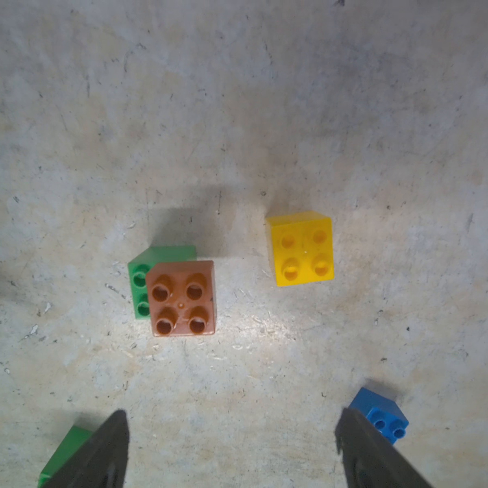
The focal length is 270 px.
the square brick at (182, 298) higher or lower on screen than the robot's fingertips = Higher.
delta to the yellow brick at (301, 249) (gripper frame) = Right by 0.033 metres, up by 0.027 metres, forward by 0.070 metres.
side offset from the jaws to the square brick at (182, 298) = Left by 0.028 metres.
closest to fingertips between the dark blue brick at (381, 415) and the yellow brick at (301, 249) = The yellow brick.
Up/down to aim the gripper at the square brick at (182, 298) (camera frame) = Up.
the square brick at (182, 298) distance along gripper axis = 0.049 metres.
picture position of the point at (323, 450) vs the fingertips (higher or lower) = Lower.
